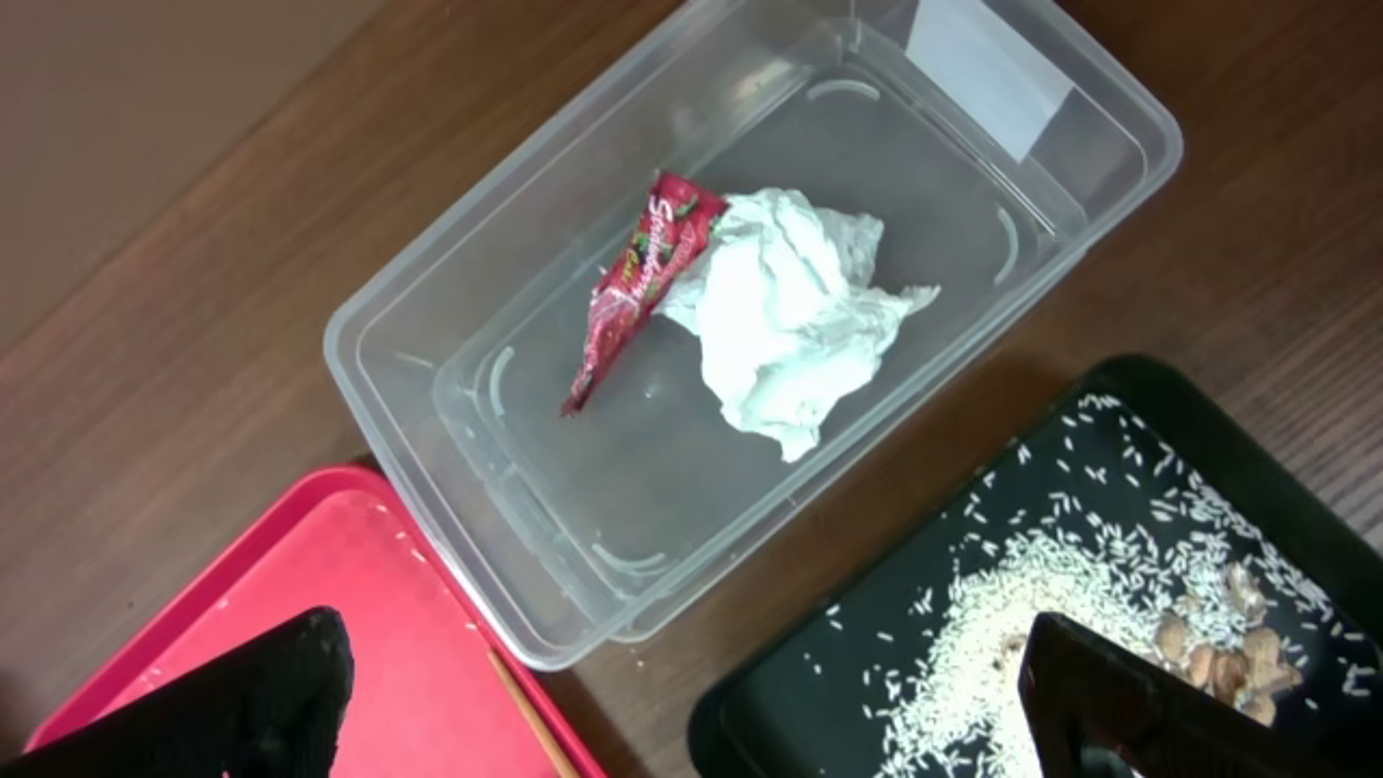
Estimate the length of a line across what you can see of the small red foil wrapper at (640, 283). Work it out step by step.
True span ~ 13.4 cm
Opposite edges: (567, 414), (696, 186)
Apparent span = sqrt((696 - 567)**2 + (414 - 186)**2) = 262 px
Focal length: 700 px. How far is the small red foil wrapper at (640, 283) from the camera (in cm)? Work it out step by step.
Distance from the camera = focal length * true span / apparent span = 700 * 13.4 / 262 = 35.8 cm
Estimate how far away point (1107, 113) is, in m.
0.275
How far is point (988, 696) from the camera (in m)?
0.326
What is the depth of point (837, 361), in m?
0.338
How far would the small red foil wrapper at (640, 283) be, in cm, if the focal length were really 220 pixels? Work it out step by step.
Distance from the camera = focal length * true span / apparent span = 220 * 13.4 / 262 = 11.3 cm
